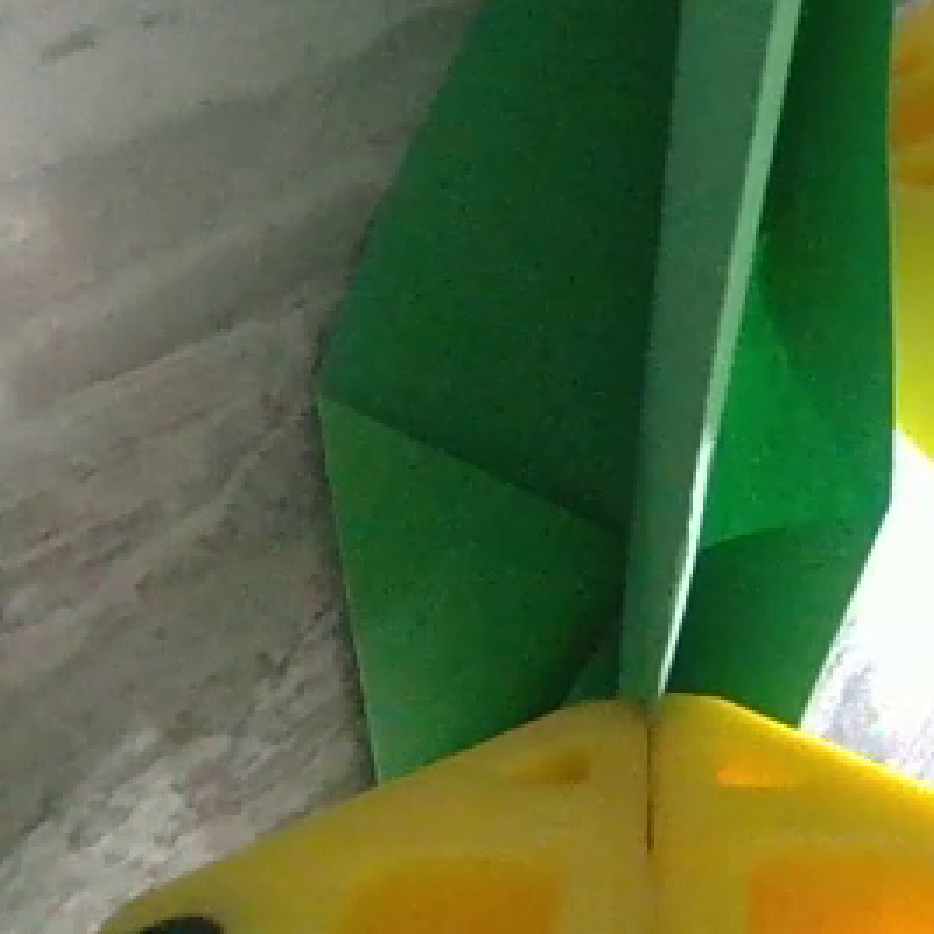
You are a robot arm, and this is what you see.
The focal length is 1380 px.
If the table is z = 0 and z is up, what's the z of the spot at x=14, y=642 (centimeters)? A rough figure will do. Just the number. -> 0
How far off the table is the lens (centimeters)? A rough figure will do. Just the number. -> 7
